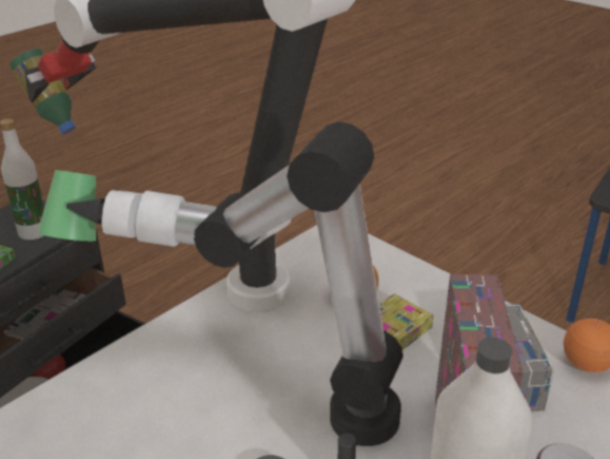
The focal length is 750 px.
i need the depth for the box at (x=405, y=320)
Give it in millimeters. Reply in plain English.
From the viewpoint of this photo, the box at (x=405, y=320) is 1133 millimetres away.
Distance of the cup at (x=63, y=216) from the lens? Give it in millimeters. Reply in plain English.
From the viewpoint of this photo, the cup at (x=63, y=216) is 980 millimetres away.
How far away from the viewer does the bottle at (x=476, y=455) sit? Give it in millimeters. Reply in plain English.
Along the camera's viewing axis, the bottle at (x=476, y=455) is 674 millimetres out.
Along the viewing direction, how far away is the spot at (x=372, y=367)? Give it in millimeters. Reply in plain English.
The camera is separated from the spot at (x=372, y=367) by 904 millimetres.
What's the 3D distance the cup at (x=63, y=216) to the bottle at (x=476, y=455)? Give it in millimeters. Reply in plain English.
From the cup at (x=63, y=216) to the bottle at (x=476, y=455) it is 602 millimetres.
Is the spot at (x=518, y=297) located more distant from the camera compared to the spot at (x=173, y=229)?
Yes
